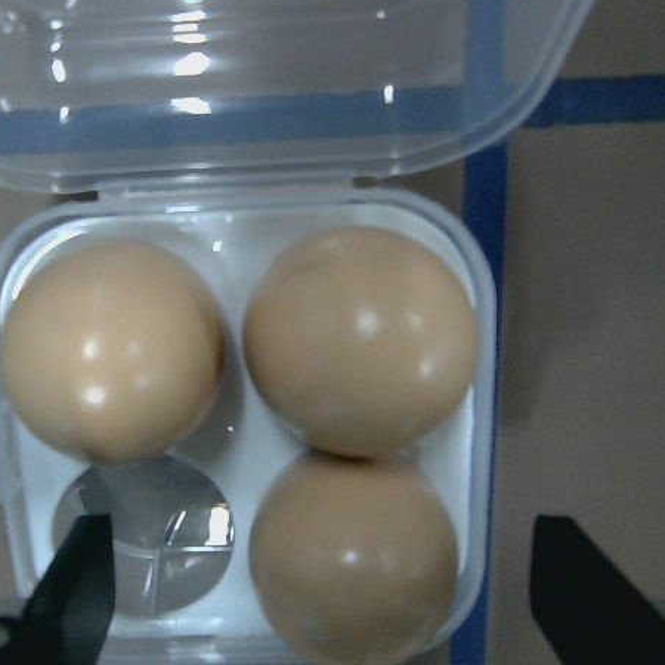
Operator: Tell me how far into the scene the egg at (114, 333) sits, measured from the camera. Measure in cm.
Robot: 11.3 centimeters
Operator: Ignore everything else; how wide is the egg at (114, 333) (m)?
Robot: 0.039 meters
